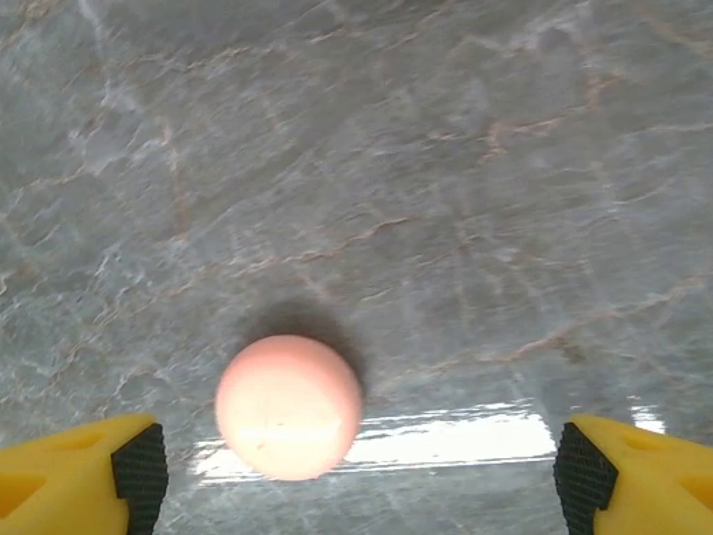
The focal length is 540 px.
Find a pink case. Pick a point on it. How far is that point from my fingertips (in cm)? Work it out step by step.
Where the fingertips would meet: pixel (360, 438), depth ≈ 9.3 cm
Pink case: pixel (288, 406), depth ≈ 17.1 cm
Ahead = object depth - fingertip depth = 17.1 - 9.3 = 7.8 cm
Right of the fingertips ≈ -2.3 cm
Down from the fingertips ≈ 1.9 cm
Distance = √(ahead² + right² + down²) = √(7.8² + (-2.3)² + 1.9²) = 8.4 cm
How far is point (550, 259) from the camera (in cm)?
17.0
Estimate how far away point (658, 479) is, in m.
0.067
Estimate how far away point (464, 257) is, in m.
0.174
